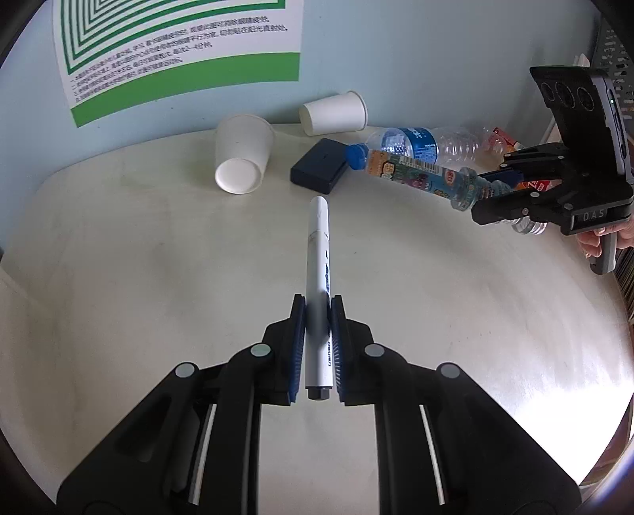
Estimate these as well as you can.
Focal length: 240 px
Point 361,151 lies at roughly 10 in from the camera.
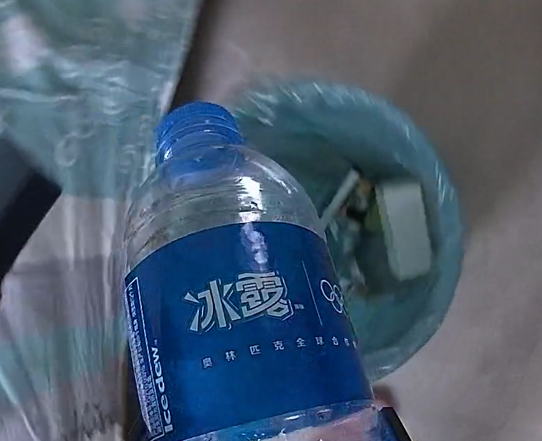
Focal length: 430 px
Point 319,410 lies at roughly 3 in from the camera.
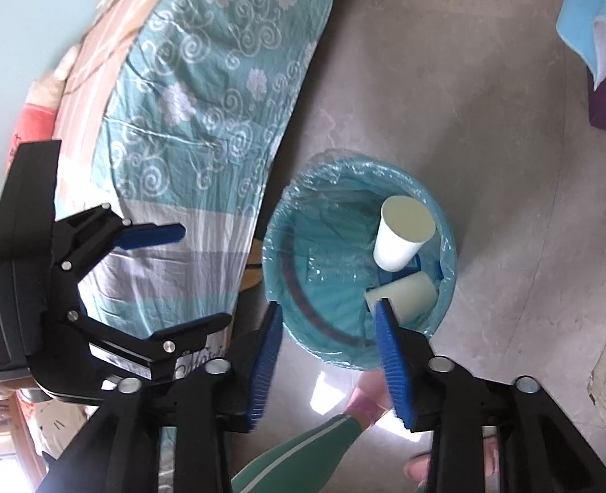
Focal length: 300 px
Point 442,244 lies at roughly 11 in from the camera.
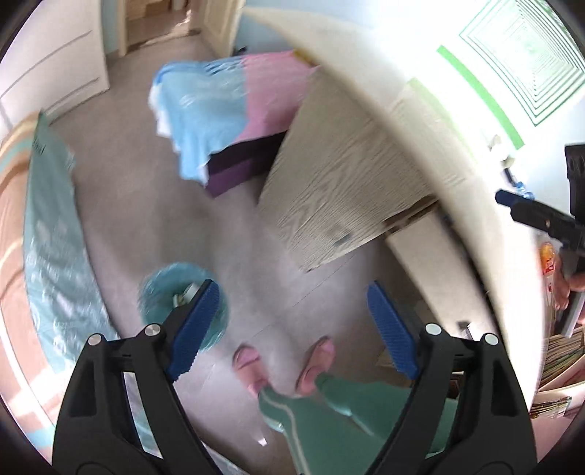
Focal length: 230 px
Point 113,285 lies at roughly 25 in from the camera.
